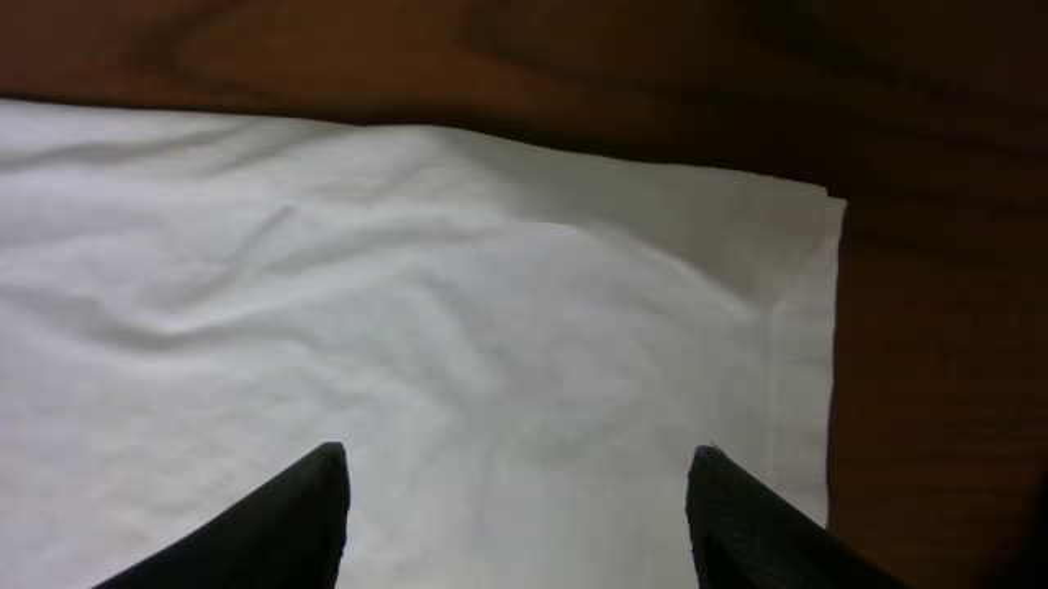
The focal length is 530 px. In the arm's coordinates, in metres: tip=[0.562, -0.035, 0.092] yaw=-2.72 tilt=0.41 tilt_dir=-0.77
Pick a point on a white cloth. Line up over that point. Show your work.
White cloth: pixel (526, 316)
Spot straight below the gripper: (563, 377)
Gap right in the picture ≈ -0.013 m
Gap up in the picture ≈ 0.021 m
Picture right, in the arm's axes = (cos(yaw), sin(yaw)) = (cos(-2.72), sin(-2.72)) = (-0.912, -0.409)
Picture up, in the arm's axes = (-sin(yaw), cos(yaw)) = (0.409, -0.912)
Move = gap right × picture right + gap up × picture up = -0.013 × (-0.912, -0.409) + 0.021 × (0.409, -0.912) = (0.020, -0.014) m
New position = tip + move = (0.562, -0.035) + (0.020, -0.014) = (0.582, -0.049) m
Distance to move = √(0.020² + (-0.014)²) = 0.024 m
Already lined up (within 0.02 m)? 0.024 ≥ 0.02, so no
